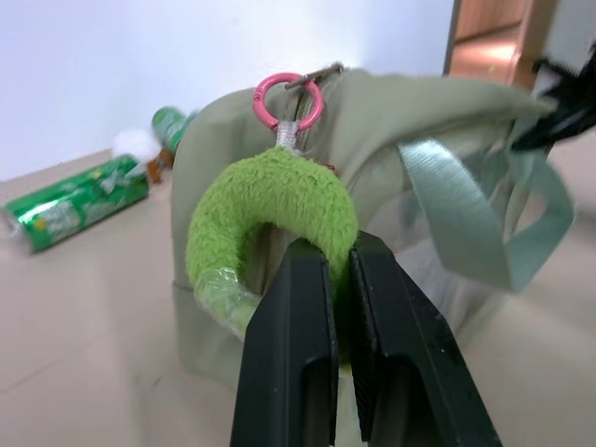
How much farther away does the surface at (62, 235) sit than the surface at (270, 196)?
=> Around 0.275 metres deeper.
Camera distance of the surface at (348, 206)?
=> 0.084 metres.
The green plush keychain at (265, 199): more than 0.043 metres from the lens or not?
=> Yep
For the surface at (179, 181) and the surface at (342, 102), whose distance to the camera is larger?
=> The farther one is the surface at (179, 181).
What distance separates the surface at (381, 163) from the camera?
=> The surface at (381, 163) sits about 0.118 metres away.
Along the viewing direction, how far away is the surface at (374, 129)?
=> Looks like 0.115 metres.
